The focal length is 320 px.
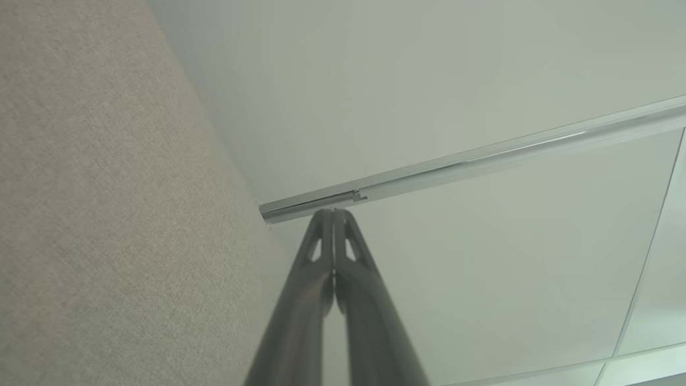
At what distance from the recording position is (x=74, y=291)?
16.2 centimetres

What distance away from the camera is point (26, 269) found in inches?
5.61

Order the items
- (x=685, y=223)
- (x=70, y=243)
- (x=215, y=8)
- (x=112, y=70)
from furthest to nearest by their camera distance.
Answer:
(x=685, y=223), (x=215, y=8), (x=112, y=70), (x=70, y=243)

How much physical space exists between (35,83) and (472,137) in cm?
70.8

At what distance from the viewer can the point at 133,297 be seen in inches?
7.80

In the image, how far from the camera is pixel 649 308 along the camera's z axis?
1.029 metres

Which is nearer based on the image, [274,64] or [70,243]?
[70,243]

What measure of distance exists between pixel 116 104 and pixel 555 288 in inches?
45.93

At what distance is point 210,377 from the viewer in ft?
0.806

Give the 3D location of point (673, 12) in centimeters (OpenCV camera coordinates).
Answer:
(60.6, -33.1, 57.2)

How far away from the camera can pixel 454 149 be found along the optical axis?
2.379ft

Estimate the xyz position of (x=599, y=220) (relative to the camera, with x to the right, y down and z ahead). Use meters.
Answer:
(0.671, 0.072, 0.841)

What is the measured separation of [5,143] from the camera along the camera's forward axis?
14.8 centimetres

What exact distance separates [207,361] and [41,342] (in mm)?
128

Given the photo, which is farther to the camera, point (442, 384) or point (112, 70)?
point (442, 384)

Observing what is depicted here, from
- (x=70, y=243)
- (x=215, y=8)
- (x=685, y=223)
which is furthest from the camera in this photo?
(x=685, y=223)

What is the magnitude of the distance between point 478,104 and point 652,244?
0.698 m

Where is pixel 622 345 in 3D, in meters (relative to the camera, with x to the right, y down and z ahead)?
(1.010, 0.552, 1.142)

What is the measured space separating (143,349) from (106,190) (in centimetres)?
10.2

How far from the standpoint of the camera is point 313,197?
2.584 ft

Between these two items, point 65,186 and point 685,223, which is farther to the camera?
point 685,223

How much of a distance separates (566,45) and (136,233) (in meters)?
0.746

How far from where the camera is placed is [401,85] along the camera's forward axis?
0.639 m
